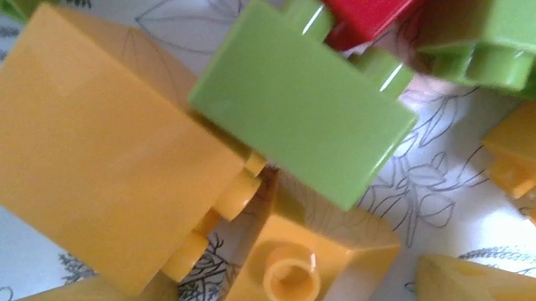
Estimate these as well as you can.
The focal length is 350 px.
Q1. Suppose the picture is drawn on a screen starting at its bottom row. Which shows up first, the green brick located at 322,114 or the large orange-yellow block located at 318,258?
A1. The large orange-yellow block.

Q2. Reading the photo row by row from the top, which of the large orange-yellow block located at 318,258 or the green brick located at 322,114 would you reach first?
A2. The green brick.

